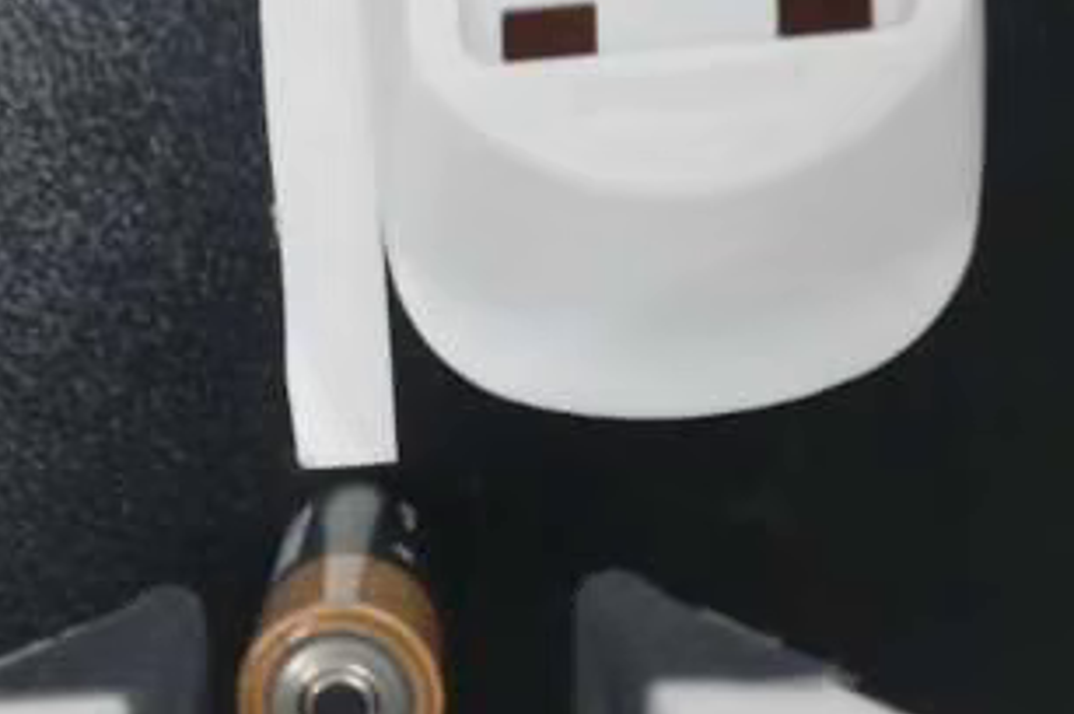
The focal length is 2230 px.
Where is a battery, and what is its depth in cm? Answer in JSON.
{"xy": [341, 691], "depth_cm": 15.1}
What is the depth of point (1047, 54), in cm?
18.5
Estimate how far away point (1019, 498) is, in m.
0.194
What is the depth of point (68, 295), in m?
0.192
